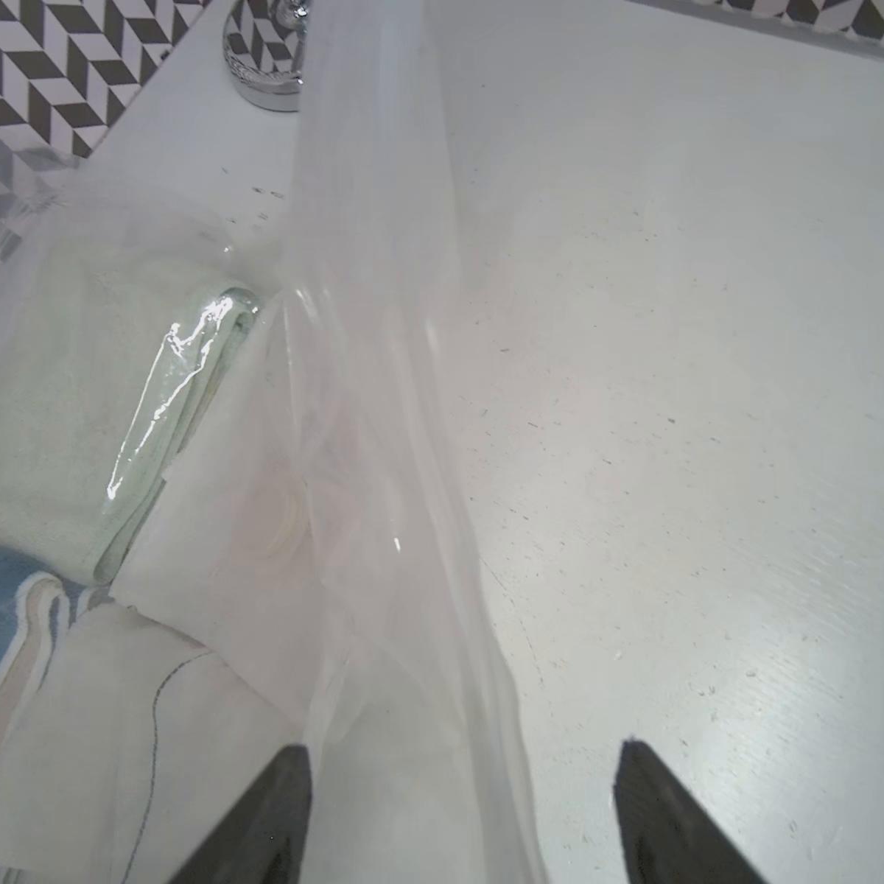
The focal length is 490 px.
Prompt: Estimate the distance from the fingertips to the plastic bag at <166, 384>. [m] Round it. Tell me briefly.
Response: 0.31 m away.

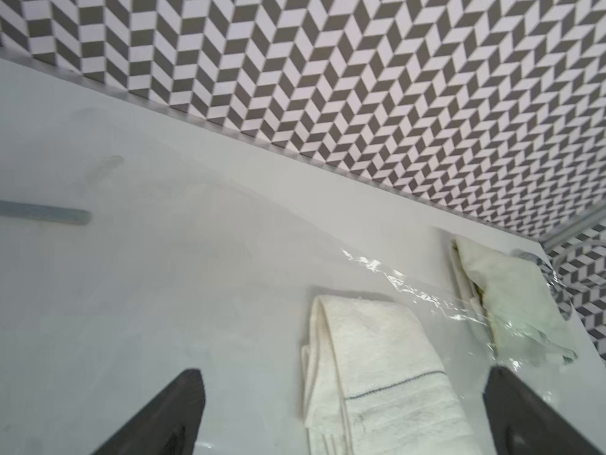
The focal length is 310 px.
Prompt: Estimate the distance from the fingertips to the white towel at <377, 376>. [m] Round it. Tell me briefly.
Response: 0.31 m away.

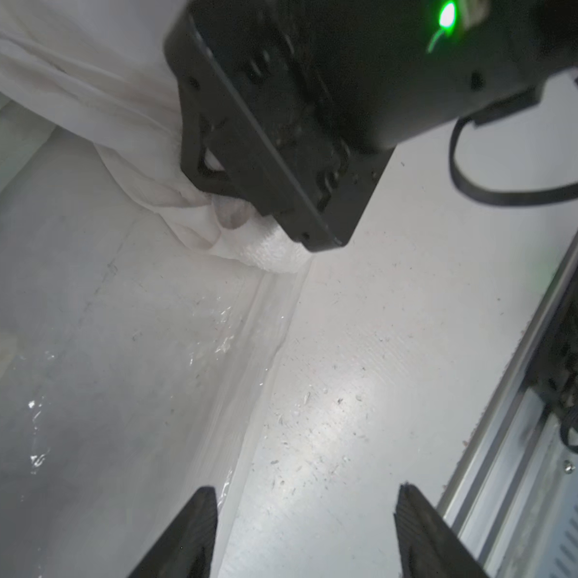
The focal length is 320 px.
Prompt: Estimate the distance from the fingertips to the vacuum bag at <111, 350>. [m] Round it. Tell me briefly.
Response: 0.12 m away.

